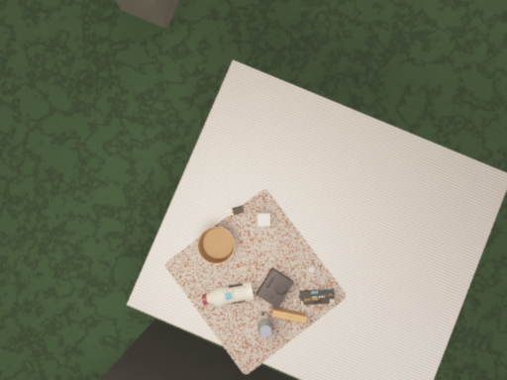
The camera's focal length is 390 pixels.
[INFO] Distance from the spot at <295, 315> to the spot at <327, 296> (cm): 11 centimetres
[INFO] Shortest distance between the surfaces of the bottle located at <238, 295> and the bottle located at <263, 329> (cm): 5 centimetres
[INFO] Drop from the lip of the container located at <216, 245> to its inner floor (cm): 7 centimetres
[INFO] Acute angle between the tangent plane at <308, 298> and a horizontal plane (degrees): 0°
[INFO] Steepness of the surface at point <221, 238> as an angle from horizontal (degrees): 0°
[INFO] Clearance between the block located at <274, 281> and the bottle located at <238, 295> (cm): 1 centimetre
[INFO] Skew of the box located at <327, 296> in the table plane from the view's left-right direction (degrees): 3°
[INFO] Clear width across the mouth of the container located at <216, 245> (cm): 10 centimetres
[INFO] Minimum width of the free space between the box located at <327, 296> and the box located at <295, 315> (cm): 2 centimetres
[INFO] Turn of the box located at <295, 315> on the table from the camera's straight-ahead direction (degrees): 79°
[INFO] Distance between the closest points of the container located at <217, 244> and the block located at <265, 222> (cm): 8 centimetres
